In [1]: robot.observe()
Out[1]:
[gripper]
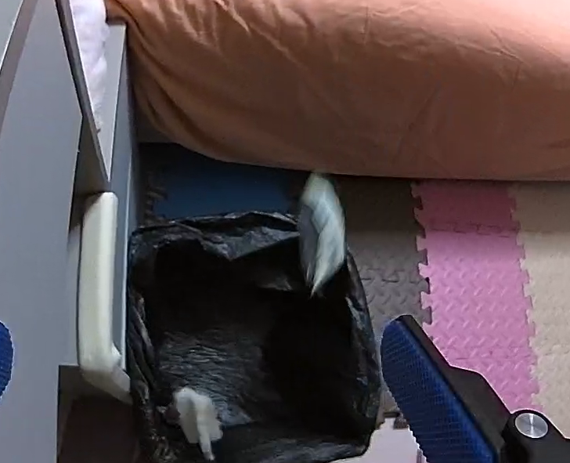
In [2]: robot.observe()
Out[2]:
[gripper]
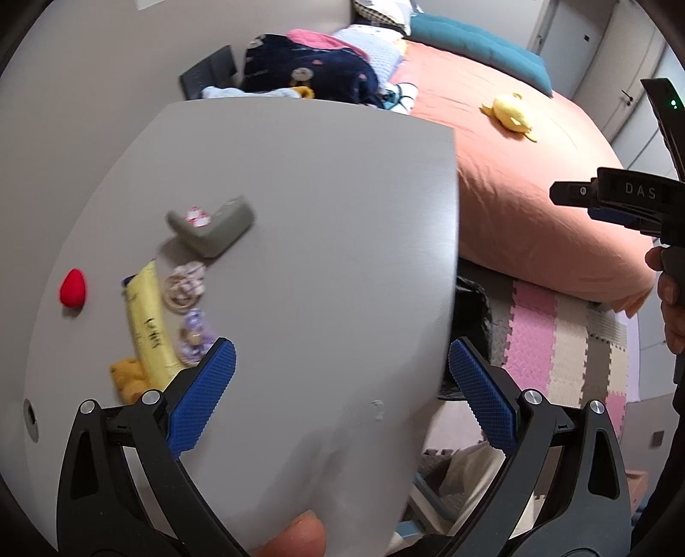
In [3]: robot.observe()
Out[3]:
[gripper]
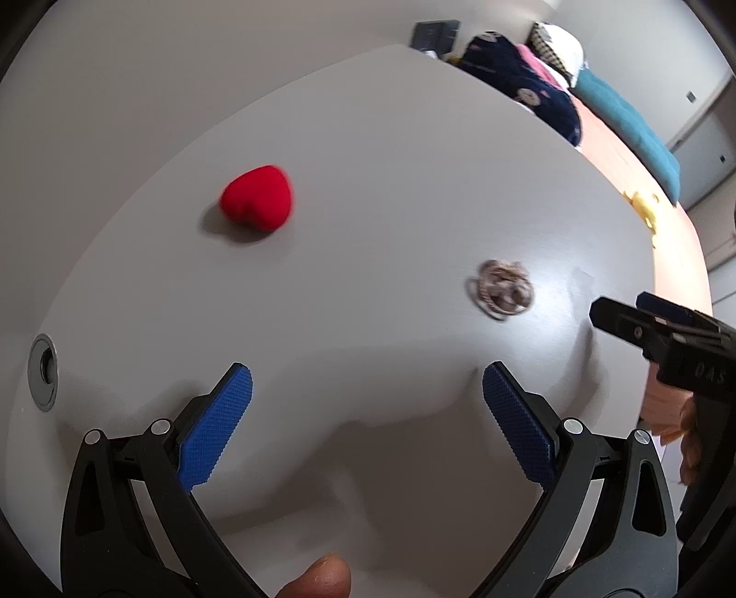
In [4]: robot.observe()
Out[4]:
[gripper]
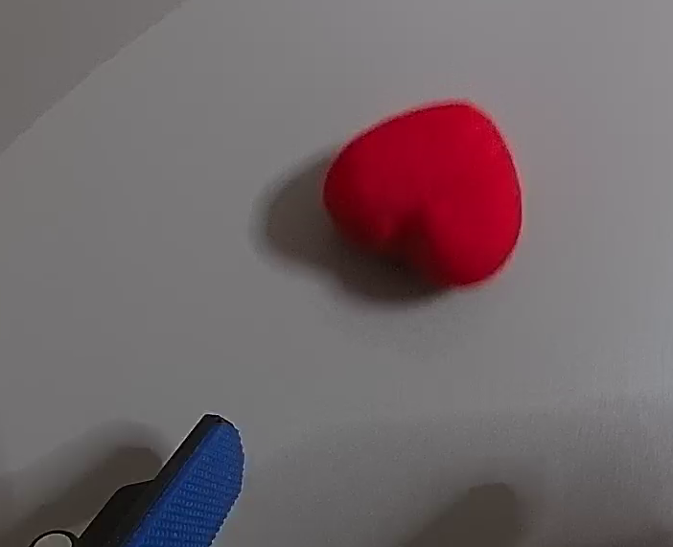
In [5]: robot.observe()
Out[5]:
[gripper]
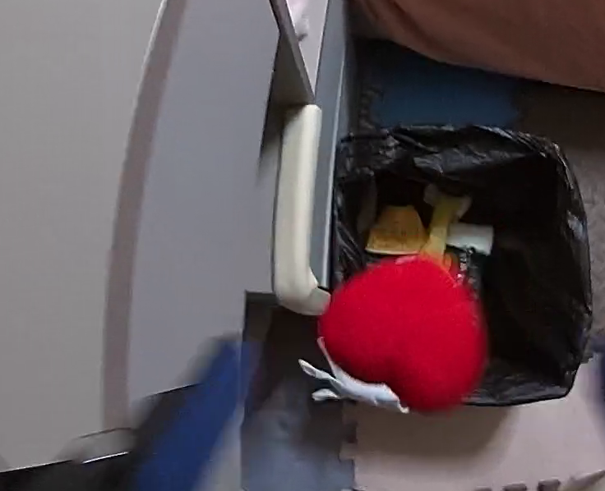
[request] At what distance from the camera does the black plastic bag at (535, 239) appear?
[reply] 27.6 inches.
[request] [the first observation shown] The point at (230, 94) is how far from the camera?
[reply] 29.4 inches.
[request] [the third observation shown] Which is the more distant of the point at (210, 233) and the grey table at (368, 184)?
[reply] The grey table at (368, 184).
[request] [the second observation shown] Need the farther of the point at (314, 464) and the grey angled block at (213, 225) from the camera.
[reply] The grey angled block at (213, 225).
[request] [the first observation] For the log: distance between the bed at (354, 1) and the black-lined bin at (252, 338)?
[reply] 23.1 inches.
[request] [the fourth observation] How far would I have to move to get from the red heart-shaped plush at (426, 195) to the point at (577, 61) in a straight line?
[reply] 3.2 inches.
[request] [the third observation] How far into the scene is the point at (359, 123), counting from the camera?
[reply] 8.8 inches.
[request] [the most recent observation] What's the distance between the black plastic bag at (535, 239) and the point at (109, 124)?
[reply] 26.7 inches.
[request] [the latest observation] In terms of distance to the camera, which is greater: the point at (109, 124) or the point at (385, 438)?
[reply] The point at (385, 438).
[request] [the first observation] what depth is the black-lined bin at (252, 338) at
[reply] 33.3 inches.
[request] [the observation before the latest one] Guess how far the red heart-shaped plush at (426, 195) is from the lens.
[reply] 5.5 inches.
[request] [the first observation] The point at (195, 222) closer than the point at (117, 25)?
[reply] No.
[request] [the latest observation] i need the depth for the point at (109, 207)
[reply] 6.2 inches.
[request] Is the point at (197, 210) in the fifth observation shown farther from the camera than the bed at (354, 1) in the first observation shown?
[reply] No.
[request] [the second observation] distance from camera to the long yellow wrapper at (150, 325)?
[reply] 6.3 inches.
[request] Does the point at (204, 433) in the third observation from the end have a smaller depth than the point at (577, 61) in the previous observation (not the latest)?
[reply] Yes.
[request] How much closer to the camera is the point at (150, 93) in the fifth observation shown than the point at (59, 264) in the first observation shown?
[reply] 4.7 inches.
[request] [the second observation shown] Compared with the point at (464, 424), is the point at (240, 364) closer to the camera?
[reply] Yes.
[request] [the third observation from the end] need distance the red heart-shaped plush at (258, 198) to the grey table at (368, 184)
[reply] 3.2 inches.
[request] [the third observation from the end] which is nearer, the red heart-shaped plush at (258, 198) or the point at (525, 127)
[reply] The red heart-shaped plush at (258, 198).
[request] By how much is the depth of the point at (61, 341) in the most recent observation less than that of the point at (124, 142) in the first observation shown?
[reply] 19.3 inches.
